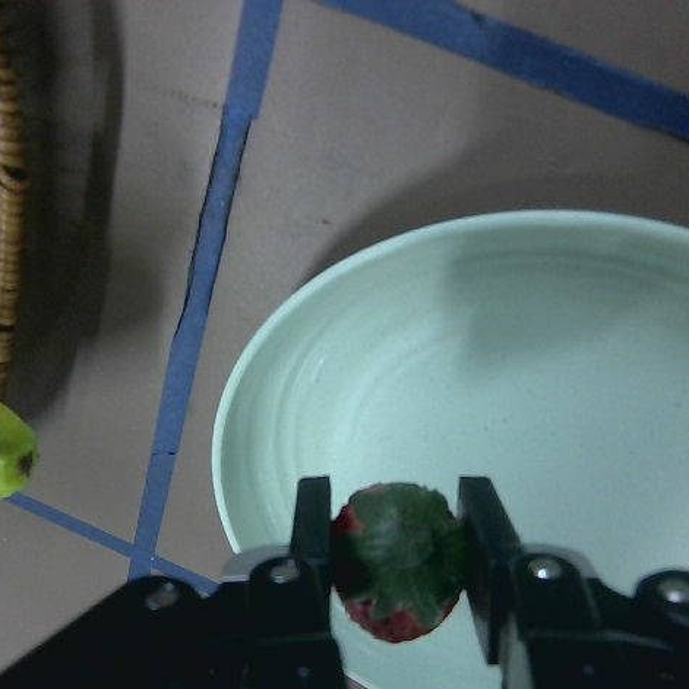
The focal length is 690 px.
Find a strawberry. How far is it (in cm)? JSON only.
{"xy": [397, 537], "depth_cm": 13.1}
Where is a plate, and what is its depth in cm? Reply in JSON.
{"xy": [601, 362], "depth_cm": 18.0}
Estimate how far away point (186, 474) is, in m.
0.258
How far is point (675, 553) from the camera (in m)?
0.207
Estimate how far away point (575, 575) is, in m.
0.109
